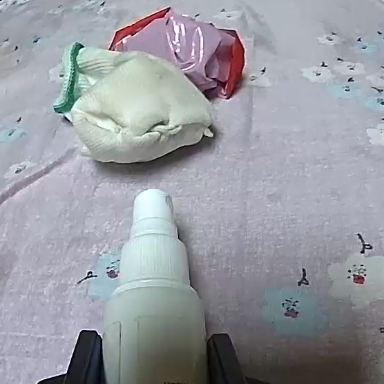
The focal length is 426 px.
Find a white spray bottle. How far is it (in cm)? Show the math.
Position in the image: (159, 290)
Edges: (102, 347), (205, 345)
Span in pixels = √((205 − 102)² + (347 − 345)²) = 103 px
True span ≈ 2.7 cm
Depth = focal length × true span ÷ span in pixels = 426 × 2.7 ÷ 103 = 11.2 cm
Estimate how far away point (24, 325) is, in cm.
15.9
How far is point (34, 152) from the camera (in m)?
0.24
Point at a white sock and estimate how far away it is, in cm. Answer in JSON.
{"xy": [138, 110], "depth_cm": 16.6}
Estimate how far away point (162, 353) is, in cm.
10.3
